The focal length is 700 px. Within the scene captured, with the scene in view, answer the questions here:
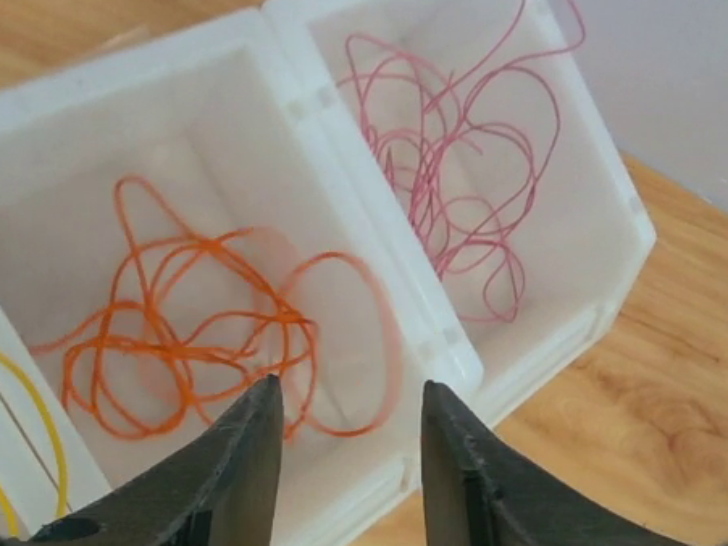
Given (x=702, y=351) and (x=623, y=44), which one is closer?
(x=623, y=44)

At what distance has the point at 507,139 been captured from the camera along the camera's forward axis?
310 mm

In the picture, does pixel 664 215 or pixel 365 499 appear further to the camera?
pixel 664 215

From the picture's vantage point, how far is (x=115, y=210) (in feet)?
0.87

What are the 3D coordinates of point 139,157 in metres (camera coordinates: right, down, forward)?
(-0.087, -0.044, 0.271)

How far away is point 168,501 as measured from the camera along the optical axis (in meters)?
0.08

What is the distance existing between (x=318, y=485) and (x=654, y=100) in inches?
10.11

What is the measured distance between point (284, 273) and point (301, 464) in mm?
78

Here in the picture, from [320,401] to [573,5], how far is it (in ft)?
0.67

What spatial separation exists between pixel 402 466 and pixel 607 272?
12.8cm

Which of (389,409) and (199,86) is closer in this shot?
(199,86)

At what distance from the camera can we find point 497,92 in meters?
0.30

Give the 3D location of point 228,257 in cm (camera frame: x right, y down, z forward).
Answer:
(-5.5, -0.6, 28.2)

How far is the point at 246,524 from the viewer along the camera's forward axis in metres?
0.10

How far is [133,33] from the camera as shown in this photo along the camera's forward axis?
0.29 m

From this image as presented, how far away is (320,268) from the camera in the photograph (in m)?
0.25

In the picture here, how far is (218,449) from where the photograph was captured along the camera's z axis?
0.330 feet
